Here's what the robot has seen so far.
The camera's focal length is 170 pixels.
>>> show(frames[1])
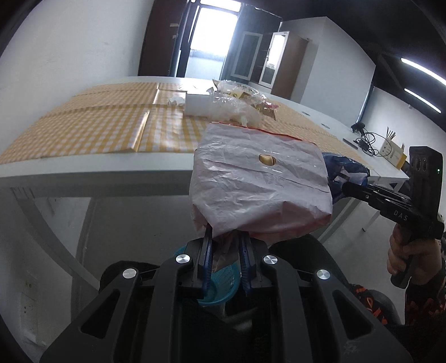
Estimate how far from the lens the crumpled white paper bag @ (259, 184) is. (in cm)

12

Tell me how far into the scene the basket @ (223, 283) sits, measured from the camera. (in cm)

70

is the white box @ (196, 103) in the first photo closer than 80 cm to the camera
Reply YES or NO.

YES

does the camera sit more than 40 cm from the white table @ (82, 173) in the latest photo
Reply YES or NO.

NO

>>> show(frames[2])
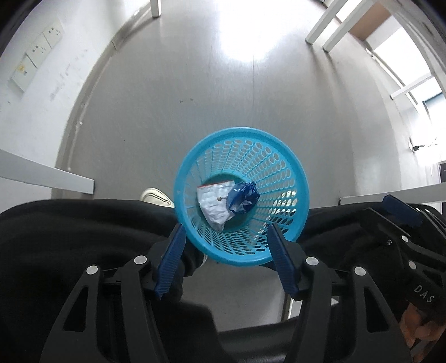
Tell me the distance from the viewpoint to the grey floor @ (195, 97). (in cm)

58

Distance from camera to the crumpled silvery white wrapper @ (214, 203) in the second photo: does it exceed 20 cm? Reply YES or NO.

YES

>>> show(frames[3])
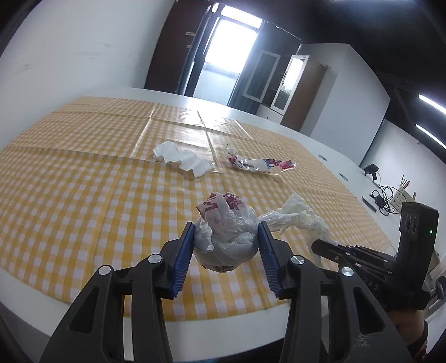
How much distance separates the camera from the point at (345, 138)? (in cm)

248

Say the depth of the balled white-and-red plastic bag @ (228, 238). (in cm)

11

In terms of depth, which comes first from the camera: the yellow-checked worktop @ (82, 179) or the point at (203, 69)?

yellow-checked worktop @ (82, 179)

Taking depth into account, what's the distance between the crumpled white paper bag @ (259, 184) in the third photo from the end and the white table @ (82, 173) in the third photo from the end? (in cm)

22

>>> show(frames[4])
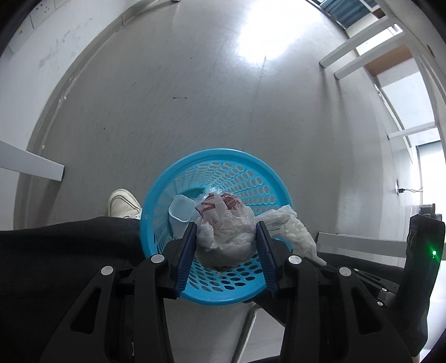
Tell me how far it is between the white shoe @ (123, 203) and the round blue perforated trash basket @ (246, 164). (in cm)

32

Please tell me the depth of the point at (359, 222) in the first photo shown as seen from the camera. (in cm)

147

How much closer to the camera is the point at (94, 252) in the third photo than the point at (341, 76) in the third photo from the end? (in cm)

64

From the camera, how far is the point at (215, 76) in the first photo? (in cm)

337

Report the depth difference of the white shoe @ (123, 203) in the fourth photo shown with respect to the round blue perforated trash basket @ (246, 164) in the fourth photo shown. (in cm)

9

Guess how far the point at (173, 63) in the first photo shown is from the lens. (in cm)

270

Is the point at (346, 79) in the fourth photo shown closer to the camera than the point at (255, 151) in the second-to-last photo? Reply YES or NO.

NO

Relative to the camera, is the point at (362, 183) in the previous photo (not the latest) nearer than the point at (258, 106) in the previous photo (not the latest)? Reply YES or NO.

YES

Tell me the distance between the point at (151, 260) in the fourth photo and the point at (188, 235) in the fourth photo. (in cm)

3

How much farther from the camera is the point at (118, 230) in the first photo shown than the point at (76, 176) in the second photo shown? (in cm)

48

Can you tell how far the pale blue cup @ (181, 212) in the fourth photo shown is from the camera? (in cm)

42

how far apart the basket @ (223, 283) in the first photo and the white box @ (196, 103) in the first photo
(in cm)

73

